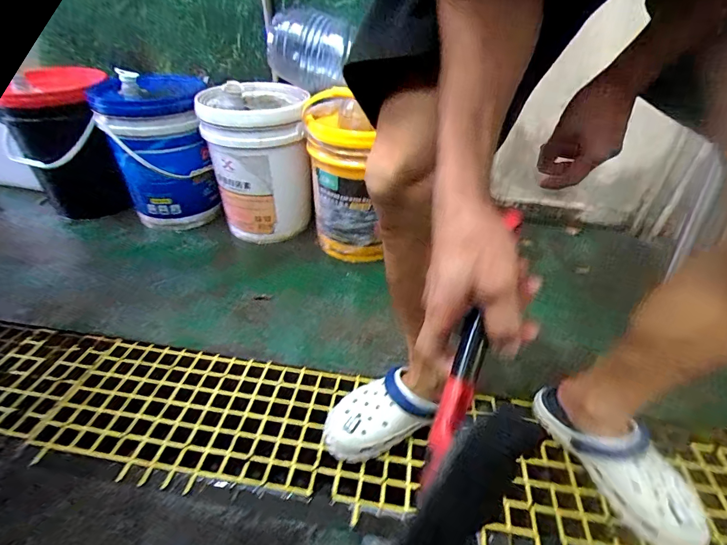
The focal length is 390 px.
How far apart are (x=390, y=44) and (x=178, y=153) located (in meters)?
0.903

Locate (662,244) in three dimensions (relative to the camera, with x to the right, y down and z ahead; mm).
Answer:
(924, -87, 1205)

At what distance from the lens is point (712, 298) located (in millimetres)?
425

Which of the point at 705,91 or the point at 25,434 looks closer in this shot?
the point at 705,91

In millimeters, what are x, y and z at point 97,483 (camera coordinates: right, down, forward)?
(-413, 328, 606)

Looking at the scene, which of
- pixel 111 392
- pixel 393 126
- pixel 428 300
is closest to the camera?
pixel 428 300

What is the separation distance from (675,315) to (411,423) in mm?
396

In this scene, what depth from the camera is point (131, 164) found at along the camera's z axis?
3.291 ft

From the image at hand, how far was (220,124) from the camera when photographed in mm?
962

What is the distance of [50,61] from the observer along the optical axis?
113.8 centimetres

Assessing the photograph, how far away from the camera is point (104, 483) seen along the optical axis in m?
0.608

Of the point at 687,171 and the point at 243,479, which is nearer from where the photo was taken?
the point at 243,479

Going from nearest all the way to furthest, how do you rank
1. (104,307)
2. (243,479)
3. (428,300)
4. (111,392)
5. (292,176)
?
(428,300)
(243,479)
(111,392)
(104,307)
(292,176)

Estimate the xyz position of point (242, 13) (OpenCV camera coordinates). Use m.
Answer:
(-0.339, -0.723, 1.090)

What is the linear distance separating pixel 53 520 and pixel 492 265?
2.309 ft

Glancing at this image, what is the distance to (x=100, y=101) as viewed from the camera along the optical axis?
925 mm

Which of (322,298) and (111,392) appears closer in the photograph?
(111,392)

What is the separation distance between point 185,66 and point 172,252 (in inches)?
22.16

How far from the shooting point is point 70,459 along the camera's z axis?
63.8cm

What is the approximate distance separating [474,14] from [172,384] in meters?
0.775

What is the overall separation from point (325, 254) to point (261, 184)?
26.0 cm

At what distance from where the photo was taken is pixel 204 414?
71.3cm

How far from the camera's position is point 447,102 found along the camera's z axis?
12.48 inches
